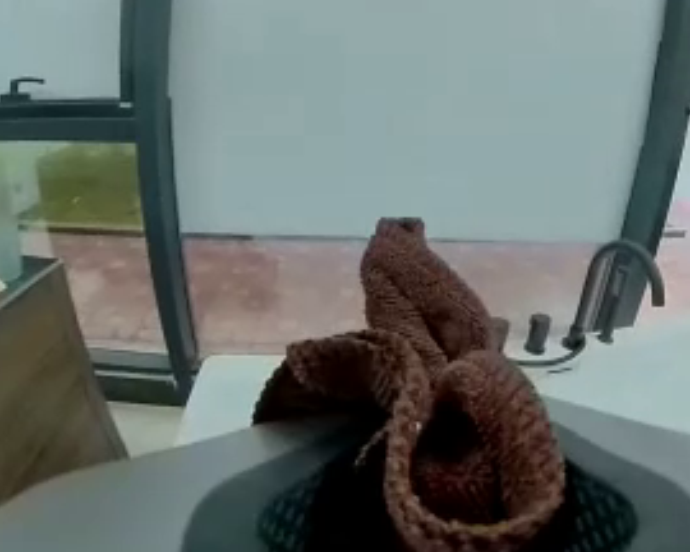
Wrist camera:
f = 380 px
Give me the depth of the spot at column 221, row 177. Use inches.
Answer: roughly 43.1 inches
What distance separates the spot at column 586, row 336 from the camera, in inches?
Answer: roughly 32.4 inches
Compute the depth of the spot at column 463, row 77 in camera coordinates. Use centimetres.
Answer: roughly 97.1 centimetres
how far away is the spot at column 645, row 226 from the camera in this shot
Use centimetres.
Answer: roughly 115.2 centimetres
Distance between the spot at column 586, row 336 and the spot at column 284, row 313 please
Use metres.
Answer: roughly 0.922 metres
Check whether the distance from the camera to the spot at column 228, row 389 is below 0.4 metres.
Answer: nope
